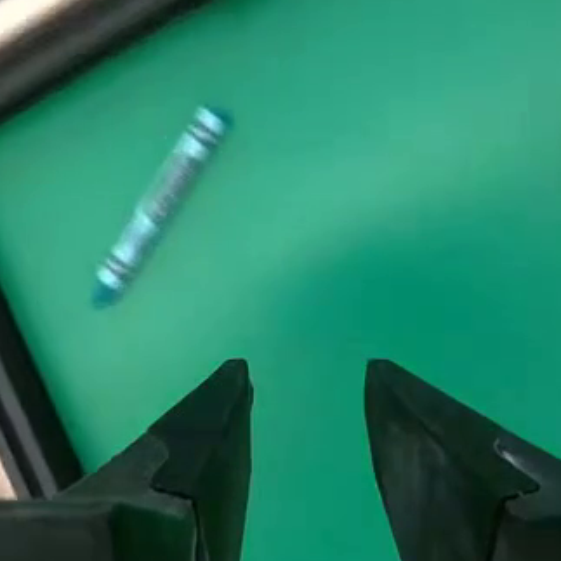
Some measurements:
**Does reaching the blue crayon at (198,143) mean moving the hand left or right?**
left

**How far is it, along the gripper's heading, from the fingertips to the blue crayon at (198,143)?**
12.9 cm

